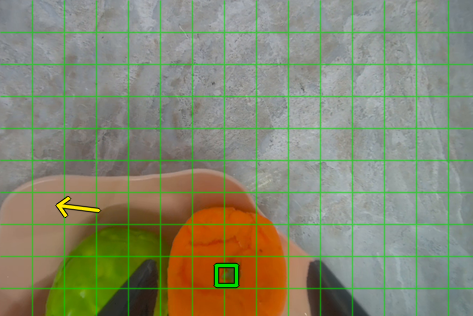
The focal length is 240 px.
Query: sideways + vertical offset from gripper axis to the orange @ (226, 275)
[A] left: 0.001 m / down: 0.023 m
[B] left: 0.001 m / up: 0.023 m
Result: A
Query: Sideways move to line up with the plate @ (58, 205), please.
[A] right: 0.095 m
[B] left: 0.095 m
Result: B
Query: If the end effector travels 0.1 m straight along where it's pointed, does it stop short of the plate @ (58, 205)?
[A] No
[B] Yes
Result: A
